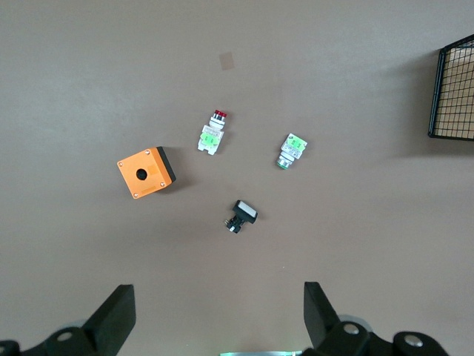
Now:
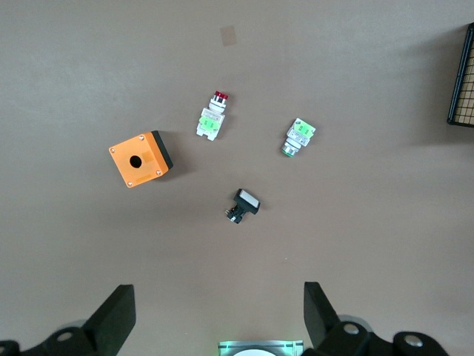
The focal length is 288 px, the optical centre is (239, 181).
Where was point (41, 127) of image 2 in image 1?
[55, 144]
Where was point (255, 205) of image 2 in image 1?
[253, 215]
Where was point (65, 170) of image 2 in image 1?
[75, 184]
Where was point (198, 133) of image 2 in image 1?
[200, 148]
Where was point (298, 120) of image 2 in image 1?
[290, 135]
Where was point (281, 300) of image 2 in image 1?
[279, 309]
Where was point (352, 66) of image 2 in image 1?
[339, 86]
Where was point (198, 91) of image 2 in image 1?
[200, 110]
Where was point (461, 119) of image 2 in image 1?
[439, 132]
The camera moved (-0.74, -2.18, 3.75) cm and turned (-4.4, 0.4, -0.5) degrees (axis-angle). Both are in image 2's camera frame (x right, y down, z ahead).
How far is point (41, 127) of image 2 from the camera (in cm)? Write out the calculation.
Match in image 1: (55, 144)
Lens distortion: small
Without the rotation = (55, 144) rotated by (4.4, -0.4, 0.5) degrees = (50, 119)
Disparity in x = 50 - 41 = 9 px, too small to triangulate
Estimated depth: about 54.8 cm
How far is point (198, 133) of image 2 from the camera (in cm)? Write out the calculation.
Match in image 1: (200, 148)
Lens distortion: small
Without the rotation = (200, 148) rotated by (4.4, -0.4, 0.5) degrees = (198, 125)
Disparity in y = 125 - 133 = -8 px, too small to triangulate
Estimated depth: about 51.2 cm
